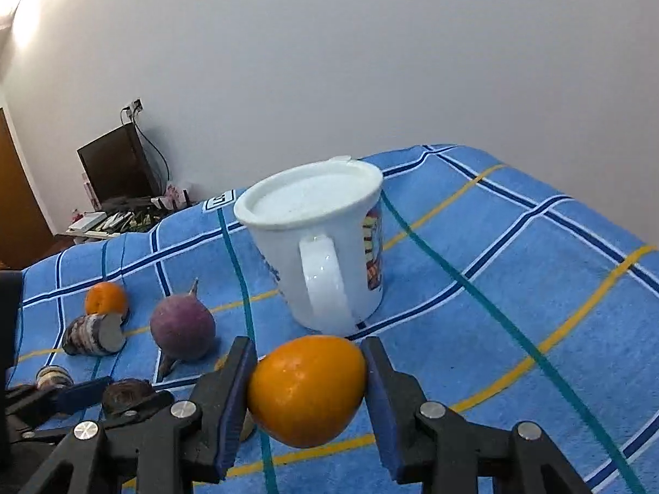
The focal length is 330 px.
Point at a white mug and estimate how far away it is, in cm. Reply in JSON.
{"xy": [323, 255], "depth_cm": 17.8}
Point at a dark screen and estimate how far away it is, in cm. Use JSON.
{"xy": [122, 168], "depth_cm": 168.6}
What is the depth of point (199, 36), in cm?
114.4
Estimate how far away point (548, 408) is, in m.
0.122
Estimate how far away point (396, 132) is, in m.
1.041
